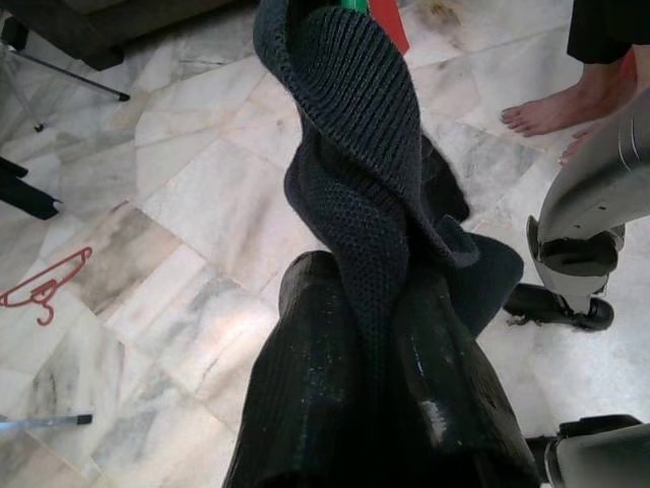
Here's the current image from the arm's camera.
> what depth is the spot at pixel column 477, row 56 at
about 105.8 cm
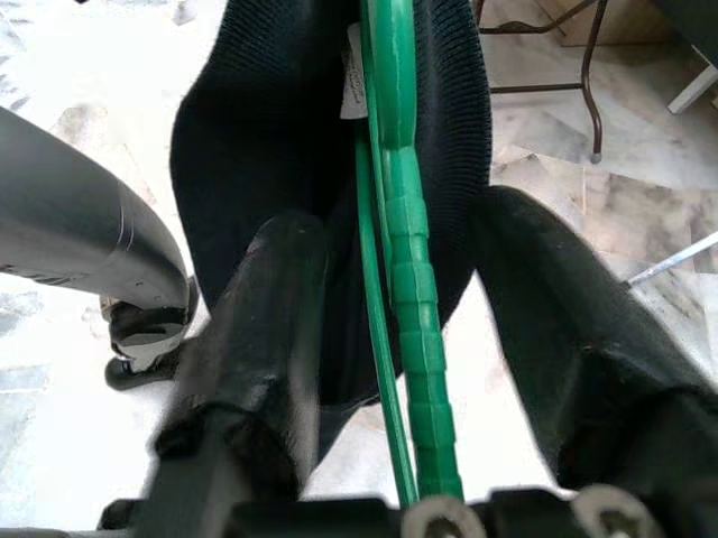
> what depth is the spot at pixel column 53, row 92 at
about 100.7 cm
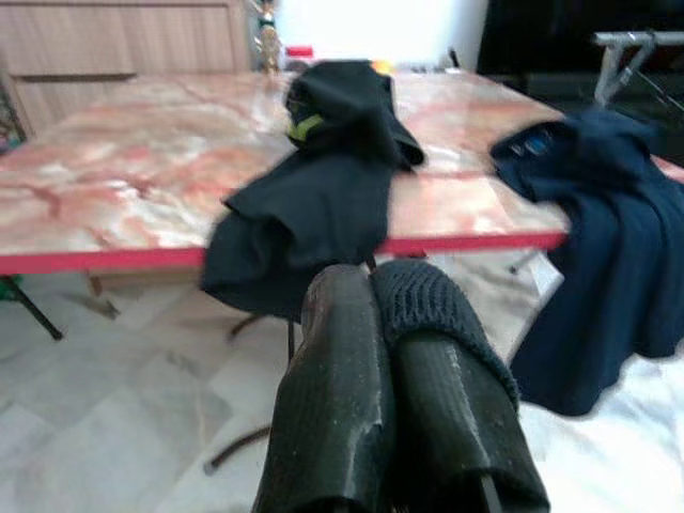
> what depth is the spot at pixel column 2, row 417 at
about 101.6 cm
